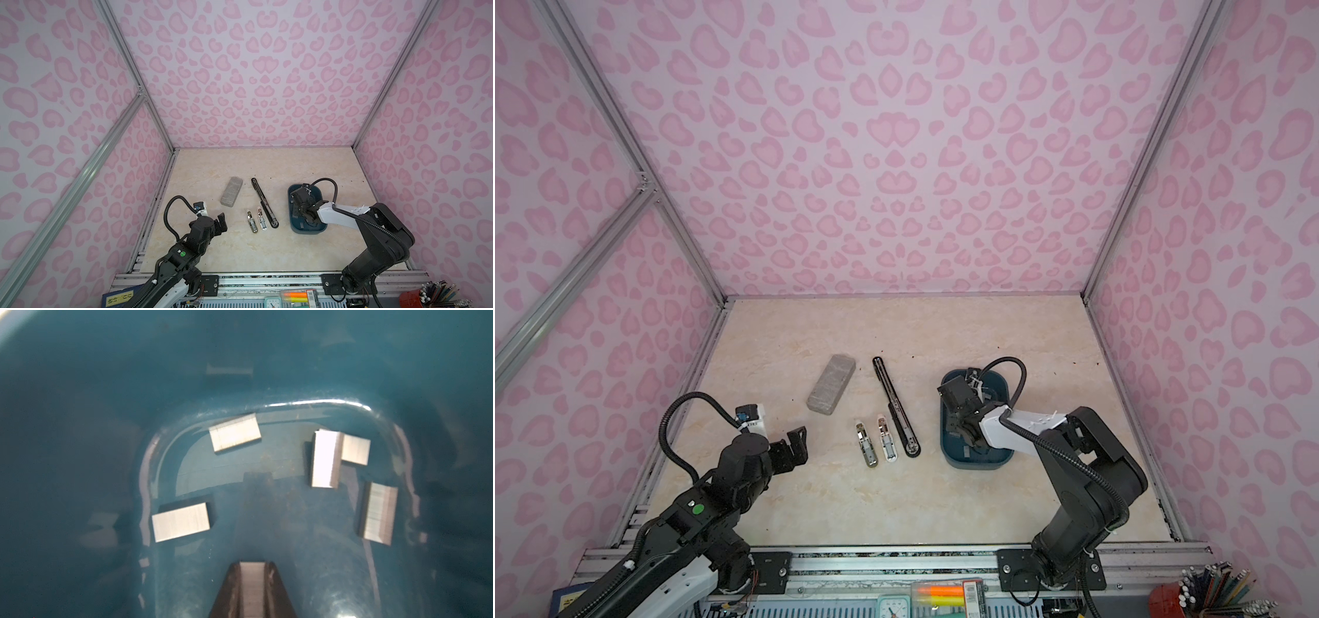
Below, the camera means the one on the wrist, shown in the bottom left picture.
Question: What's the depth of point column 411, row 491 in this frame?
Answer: 0.095 meters.

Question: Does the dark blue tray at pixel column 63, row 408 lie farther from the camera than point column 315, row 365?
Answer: No.

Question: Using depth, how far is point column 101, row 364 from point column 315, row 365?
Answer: 0.080 meters.

